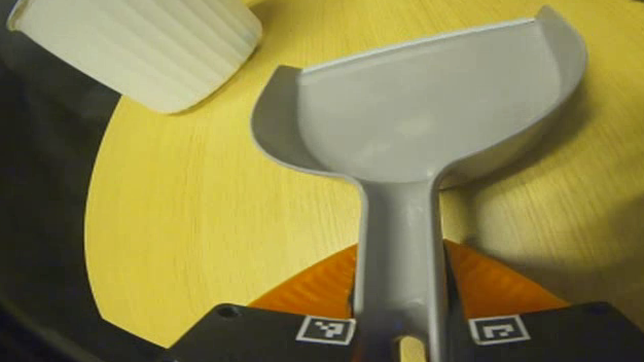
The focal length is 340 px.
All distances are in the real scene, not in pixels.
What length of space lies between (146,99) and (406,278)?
12.44 inches

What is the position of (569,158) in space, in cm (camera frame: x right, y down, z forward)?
(12.5, -0.9, 13.3)

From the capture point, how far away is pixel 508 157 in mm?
131

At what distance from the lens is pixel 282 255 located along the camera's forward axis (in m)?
0.194

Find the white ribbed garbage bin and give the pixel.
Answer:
(139,13)

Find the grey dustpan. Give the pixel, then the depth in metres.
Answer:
(421,100), 0.187 metres

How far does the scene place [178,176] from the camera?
0.932 ft

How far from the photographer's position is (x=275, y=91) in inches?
8.83

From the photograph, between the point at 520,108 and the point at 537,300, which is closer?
the point at 537,300

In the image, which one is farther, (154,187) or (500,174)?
(154,187)

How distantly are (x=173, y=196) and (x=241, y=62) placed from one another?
0.165 meters

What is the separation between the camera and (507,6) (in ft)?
0.652

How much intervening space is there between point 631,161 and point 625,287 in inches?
2.97

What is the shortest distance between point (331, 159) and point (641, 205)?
17.6 cm

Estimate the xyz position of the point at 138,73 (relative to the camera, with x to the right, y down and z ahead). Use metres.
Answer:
(-0.181, -0.101, 0.261)

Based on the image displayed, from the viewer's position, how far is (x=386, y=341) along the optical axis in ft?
0.312

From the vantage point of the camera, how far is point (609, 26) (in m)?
0.144

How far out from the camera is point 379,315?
0.103 m

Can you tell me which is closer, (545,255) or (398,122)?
(545,255)
